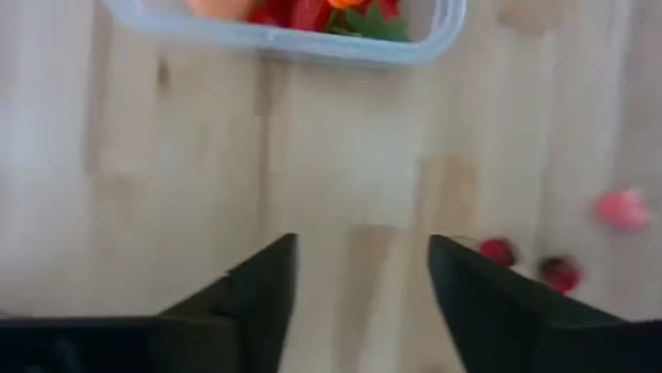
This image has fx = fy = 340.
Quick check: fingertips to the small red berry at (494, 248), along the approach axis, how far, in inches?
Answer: 4.4 inches
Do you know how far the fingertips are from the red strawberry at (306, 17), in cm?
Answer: 16.0 centimeters
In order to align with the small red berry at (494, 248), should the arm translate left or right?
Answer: right
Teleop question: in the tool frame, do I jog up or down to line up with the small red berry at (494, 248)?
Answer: down
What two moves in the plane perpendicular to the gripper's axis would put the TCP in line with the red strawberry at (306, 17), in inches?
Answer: left 1.1 inches, up 3.3 inches
